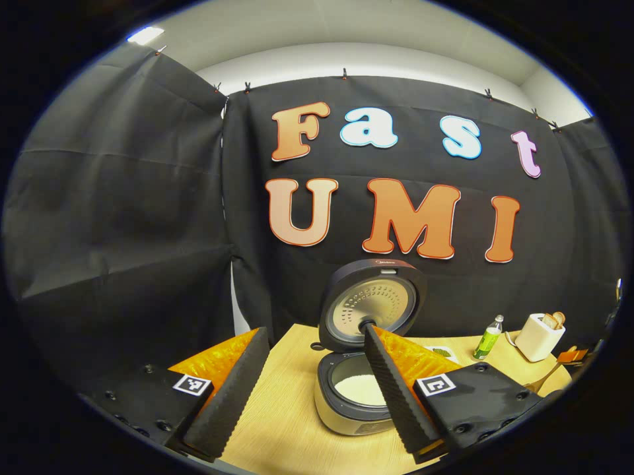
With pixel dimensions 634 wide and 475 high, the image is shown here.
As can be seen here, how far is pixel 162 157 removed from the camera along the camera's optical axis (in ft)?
1.91

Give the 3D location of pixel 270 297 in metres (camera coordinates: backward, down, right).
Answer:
(-1.095, 0.377, -0.256)

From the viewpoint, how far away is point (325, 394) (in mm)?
283

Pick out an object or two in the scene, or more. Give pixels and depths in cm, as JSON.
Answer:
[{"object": "rice cooker", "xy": [353, 389], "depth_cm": 37.0}]

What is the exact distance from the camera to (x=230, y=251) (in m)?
1.00

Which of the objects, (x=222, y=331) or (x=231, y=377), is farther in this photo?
(x=222, y=331)

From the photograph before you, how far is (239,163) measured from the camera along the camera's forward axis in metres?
0.95

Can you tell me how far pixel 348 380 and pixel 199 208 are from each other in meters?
0.91

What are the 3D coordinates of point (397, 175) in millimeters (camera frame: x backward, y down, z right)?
(-743, -275, 311)

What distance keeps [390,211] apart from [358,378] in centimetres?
64.3

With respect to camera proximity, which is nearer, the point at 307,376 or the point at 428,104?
the point at 307,376

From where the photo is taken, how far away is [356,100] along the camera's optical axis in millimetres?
747

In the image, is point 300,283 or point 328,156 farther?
point 300,283

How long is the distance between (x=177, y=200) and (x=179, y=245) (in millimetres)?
199

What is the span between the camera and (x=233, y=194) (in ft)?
3.17

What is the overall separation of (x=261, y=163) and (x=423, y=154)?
721 mm

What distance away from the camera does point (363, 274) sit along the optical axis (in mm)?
365

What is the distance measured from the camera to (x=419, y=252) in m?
0.74
